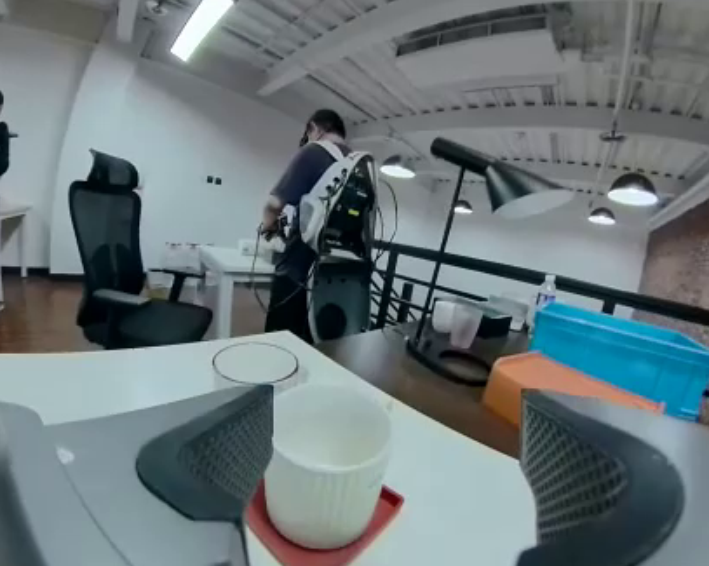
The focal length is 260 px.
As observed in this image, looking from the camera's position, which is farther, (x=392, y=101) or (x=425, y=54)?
(x=392, y=101)

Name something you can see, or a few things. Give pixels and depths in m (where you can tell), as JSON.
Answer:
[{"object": "white ribbed cup", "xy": [328, 465]}, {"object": "smaller cup", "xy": [256, 364], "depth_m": 0.236}]

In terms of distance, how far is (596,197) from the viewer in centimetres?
344.6

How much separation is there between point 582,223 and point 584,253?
56.3 centimetres

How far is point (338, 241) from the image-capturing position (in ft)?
3.423

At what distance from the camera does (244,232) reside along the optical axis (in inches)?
147.02

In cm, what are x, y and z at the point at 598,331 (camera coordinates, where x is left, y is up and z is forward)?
(-46.0, -10.4, 37.6)

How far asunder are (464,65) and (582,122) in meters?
1.579

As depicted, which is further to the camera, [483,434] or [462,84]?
[462,84]

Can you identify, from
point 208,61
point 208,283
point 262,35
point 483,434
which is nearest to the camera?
point 483,434

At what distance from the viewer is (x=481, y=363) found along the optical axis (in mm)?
523

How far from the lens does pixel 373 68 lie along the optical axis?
2.542 m

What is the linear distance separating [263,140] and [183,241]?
1832mm

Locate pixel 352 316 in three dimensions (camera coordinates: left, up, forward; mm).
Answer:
(8, -138, 1093)

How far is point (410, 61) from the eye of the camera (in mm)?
1870

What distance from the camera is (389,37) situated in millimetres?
1666

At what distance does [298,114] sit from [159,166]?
215.4 centimetres

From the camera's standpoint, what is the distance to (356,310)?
1110mm
